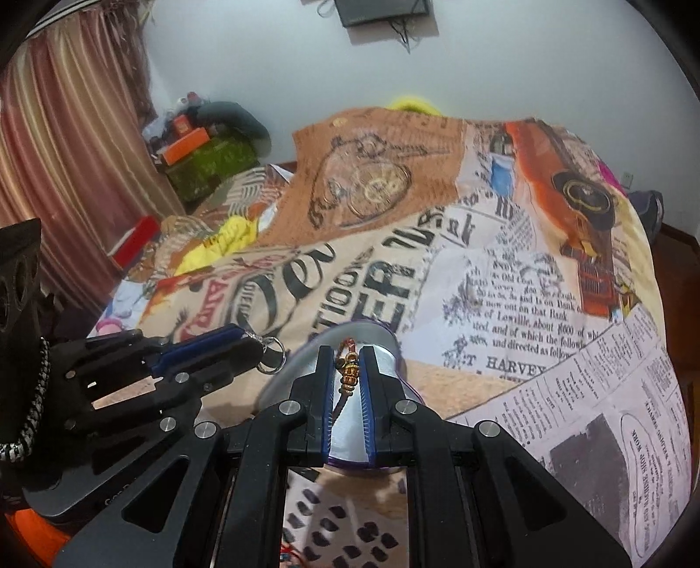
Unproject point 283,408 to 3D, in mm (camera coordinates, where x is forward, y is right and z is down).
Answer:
(78, -18, 37)

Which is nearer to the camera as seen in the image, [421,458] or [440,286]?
[421,458]

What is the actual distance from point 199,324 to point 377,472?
23.4 centimetres

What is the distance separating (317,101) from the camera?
1193 mm

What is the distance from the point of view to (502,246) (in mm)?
265

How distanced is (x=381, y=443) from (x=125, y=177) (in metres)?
1.960

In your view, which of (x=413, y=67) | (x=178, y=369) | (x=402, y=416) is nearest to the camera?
(x=402, y=416)

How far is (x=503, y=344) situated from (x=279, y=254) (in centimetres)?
37.3

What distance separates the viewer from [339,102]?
3.835ft

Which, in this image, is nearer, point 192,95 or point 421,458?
point 421,458

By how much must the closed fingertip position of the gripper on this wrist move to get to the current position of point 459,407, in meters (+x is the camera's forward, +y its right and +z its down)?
(0.024, 0.077, 0.042)

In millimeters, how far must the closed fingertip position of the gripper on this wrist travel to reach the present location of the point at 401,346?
87

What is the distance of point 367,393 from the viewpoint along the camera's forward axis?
0.089 m

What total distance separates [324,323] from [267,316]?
0.252 feet

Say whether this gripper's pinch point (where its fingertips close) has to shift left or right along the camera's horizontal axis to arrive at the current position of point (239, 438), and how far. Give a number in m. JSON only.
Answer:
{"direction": "left", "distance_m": 0.031}

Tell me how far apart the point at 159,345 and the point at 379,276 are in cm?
18.0

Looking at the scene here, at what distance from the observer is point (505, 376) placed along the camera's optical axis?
0.509 ft

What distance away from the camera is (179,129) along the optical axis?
3.551ft

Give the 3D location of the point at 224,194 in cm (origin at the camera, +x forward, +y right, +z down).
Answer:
(101.7, -49.2, -39.7)

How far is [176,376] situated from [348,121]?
1.984 ft

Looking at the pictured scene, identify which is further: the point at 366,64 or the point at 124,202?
the point at 124,202

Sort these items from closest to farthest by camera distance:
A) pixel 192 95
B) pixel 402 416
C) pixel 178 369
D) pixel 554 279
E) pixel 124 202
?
pixel 402 416 < pixel 178 369 < pixel 554 279 < pixel 192 95 < pixel 124 202

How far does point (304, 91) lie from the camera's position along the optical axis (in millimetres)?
1166

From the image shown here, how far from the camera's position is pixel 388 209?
43.8 centimetres

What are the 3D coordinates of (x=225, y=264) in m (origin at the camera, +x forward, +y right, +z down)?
(0.412, -0.188, -0.040)

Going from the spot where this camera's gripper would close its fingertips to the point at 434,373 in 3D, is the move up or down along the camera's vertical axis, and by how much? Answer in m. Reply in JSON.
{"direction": "down", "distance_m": 0.023}

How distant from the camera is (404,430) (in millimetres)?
73
